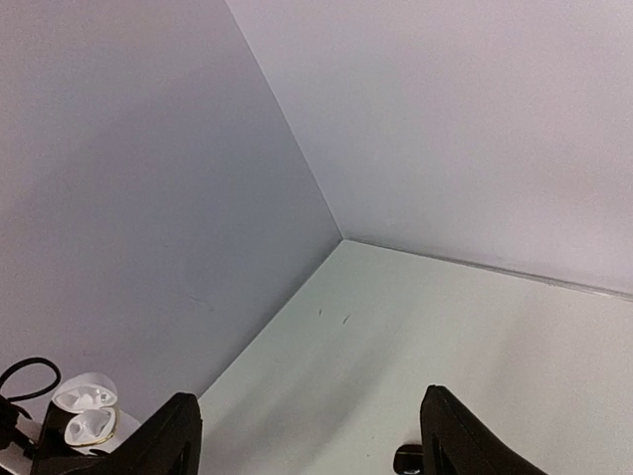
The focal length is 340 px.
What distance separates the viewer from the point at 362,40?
431 millimetres

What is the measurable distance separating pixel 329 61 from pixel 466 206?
12.82 inches

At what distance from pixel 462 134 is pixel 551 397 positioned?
384 millimetres

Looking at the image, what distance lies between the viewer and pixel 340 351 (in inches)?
21.68

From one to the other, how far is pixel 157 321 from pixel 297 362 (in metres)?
0.254

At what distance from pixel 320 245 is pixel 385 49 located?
18.83 inches

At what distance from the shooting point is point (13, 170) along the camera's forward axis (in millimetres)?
340

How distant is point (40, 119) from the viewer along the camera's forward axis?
354 millimetres

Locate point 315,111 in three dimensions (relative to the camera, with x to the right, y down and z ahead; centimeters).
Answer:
(-0.2, -23.2, 60.0)

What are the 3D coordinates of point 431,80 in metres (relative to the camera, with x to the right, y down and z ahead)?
(0.157, -0.214, 0.415)

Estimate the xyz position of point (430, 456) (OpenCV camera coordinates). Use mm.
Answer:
(35, 66, 85)

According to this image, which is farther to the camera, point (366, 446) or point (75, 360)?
point (75, 360)

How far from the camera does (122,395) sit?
50.0cm

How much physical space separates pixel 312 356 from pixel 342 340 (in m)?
0.061

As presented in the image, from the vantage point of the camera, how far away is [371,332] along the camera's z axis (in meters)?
0.553

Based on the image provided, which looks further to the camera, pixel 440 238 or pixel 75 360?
pixel 440 238

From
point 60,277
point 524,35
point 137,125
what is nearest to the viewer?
point 524,35

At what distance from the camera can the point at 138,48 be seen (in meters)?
0.436

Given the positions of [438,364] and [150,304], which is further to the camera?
[150,304]

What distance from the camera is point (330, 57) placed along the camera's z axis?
488 millimetres

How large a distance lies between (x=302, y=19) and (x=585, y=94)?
414 millimetres

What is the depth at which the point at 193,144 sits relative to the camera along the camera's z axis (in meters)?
0.542

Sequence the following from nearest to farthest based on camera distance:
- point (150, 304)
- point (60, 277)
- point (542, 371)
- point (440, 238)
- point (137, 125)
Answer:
point (542, 371)
point (60, 277)
point (137, 125)
point (150, 304)
point (440, 238)
